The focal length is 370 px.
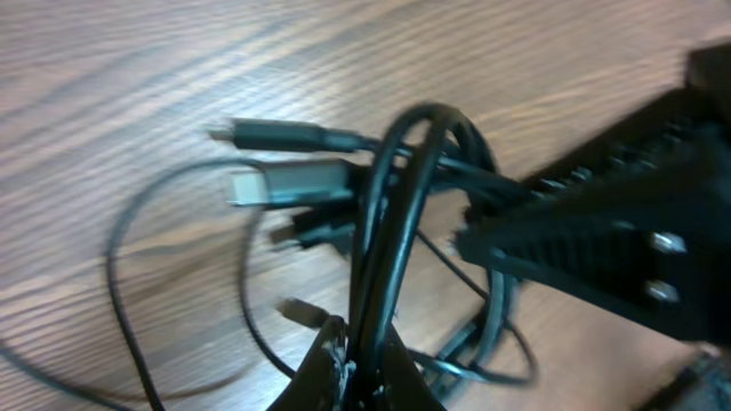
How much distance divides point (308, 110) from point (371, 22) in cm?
9.4

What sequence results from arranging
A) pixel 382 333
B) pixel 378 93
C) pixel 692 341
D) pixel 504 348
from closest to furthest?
pixel 382 333
pixel 692 341
pixel 378 93
pixel 504 348

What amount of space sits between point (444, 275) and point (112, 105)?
0.922 ft

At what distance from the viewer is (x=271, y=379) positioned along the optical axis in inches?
10.77

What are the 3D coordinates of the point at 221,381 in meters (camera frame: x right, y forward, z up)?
(-0.103, 0.261, -0.124)

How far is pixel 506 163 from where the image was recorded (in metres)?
0.353

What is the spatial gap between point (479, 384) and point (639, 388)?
0.730 feet

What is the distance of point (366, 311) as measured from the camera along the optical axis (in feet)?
0.267

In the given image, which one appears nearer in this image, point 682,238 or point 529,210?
point 682,238

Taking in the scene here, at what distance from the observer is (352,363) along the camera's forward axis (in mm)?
80

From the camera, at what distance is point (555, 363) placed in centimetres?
37.4

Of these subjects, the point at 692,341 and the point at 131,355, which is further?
the point at 131,355

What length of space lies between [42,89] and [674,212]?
12.41 inches

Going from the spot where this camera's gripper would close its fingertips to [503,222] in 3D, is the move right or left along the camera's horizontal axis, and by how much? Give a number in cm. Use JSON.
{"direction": "right", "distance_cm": 4.7}

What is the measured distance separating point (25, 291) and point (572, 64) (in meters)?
0.496

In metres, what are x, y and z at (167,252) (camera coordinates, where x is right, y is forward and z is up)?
(-0.135, 0.250, -0.031)

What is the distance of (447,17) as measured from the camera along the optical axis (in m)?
0.332

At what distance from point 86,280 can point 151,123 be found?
4.28 inches

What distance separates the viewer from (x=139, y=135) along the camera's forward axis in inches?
9.65

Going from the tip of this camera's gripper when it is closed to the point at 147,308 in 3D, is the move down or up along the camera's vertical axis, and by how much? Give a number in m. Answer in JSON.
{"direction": "down", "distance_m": 0.034}

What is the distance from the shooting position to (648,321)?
114 millimetres

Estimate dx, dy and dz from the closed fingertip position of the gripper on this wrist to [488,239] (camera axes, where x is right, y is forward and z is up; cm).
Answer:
(4.4, 3.5, 2.2)

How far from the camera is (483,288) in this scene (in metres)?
0.343

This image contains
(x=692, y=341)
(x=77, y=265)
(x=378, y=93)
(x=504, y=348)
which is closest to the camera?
(x=692, y=341)

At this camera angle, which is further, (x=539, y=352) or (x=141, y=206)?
(x=539, y=352)

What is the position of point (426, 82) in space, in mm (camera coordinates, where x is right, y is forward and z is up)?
(52, 324, 109)

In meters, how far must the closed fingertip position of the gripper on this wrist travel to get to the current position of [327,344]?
0.021
